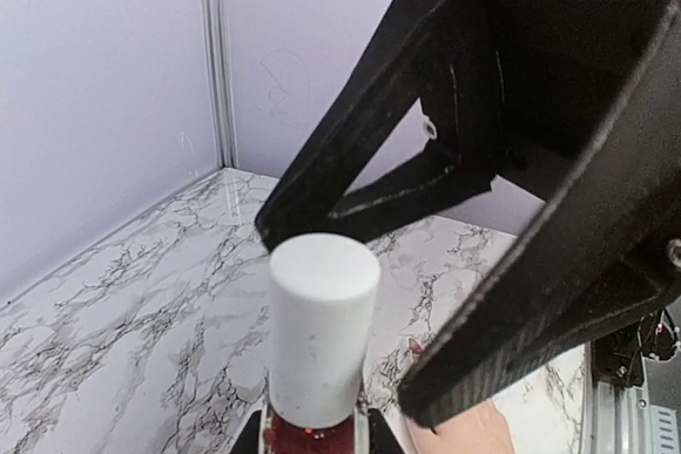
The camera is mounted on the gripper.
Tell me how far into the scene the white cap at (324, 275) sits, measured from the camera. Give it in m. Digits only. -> 0.050
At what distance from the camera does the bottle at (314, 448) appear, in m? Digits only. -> 0.060
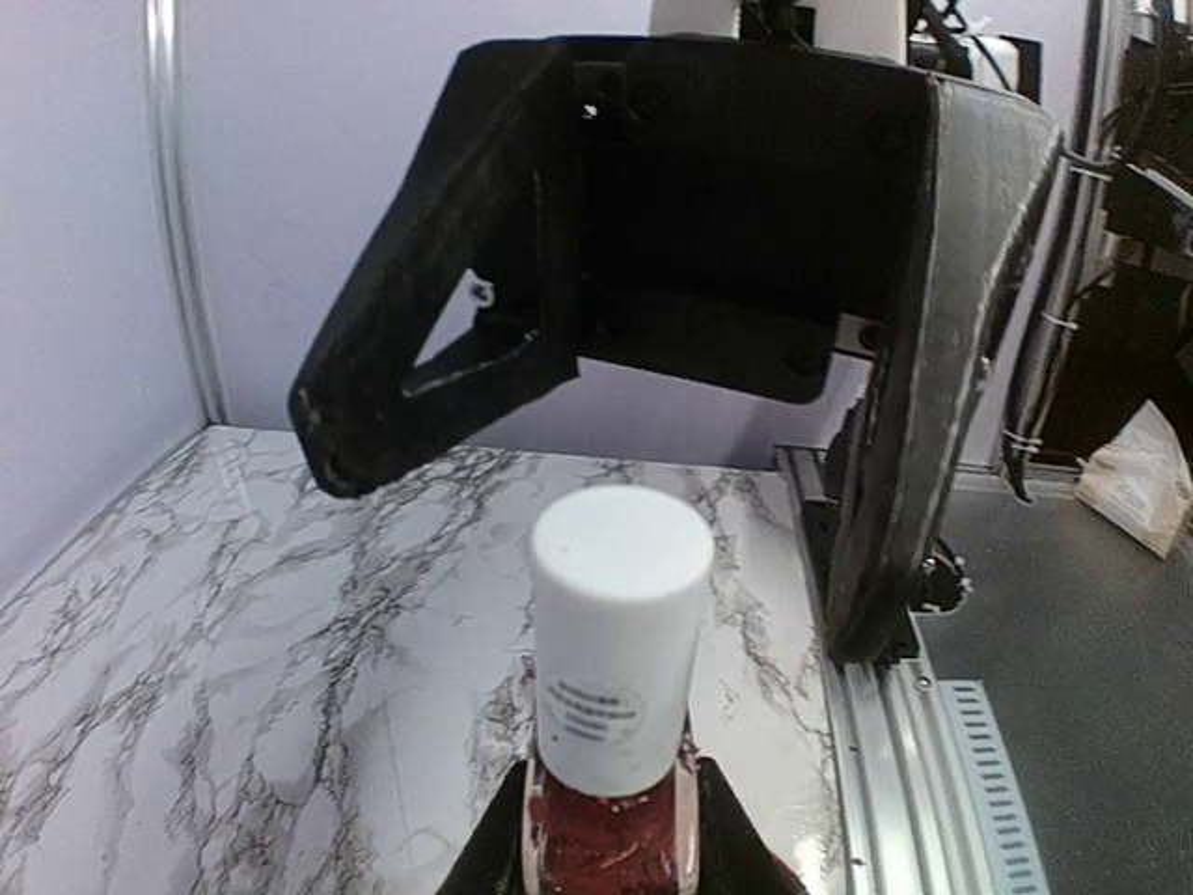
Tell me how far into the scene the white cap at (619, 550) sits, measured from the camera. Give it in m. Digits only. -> 0.052
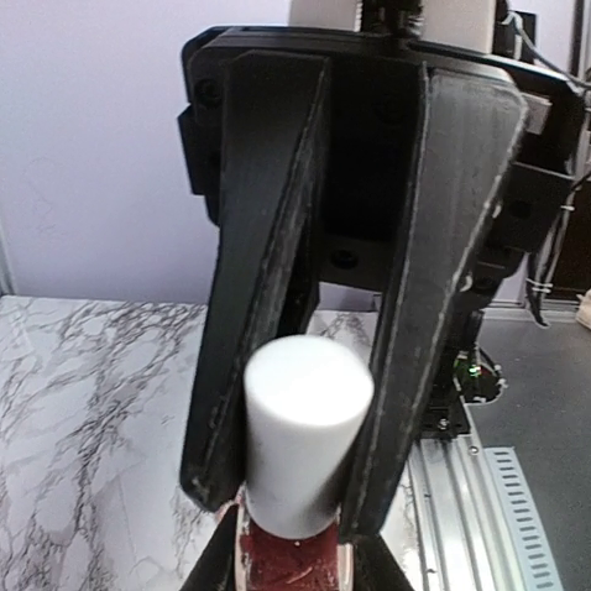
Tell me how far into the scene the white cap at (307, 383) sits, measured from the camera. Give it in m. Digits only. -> 0.049
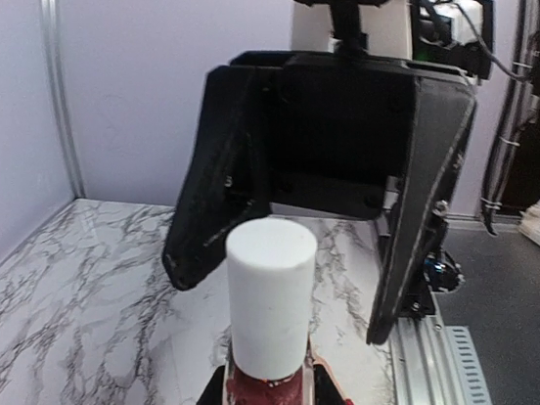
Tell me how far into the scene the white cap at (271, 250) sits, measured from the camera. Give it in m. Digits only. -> 0.053
